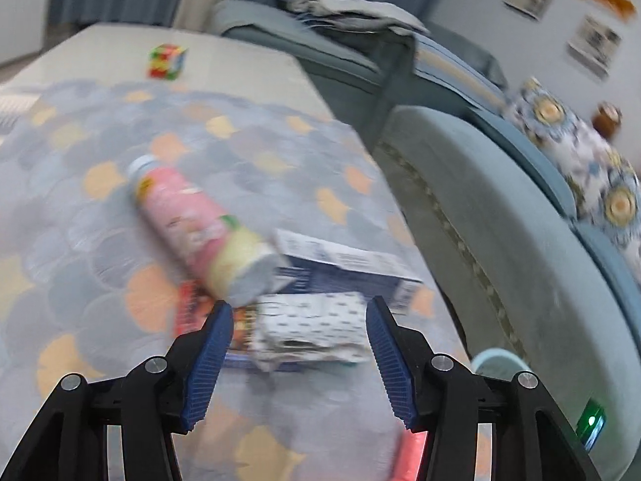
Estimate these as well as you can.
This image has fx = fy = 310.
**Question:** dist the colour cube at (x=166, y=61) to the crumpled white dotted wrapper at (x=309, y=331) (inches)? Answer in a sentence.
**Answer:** The Euclidean distance from the colour cube at (x=166, y=61) to the crumpled white dotted wrapper at (x=309, y=331) measures 20.4 inches.

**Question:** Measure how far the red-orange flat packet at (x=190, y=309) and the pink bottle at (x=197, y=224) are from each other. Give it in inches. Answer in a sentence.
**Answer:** The estimated distance from the pink bottle at (x=197, y=224) to the red-orange flat packet at (x=190, y=309) is 2.3 inches.

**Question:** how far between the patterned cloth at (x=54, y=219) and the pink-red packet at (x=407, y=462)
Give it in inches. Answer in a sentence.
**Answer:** Taking depth into account, the patterned cloth at (x=54, y=219) and the pink-red packet at (x=407, y=462) are 13.9 inches apart.

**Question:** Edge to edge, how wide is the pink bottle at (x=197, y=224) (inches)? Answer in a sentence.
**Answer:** From the image, the width of the pink bottle at (x=197, y=224) is estimated at 1.9 inches.

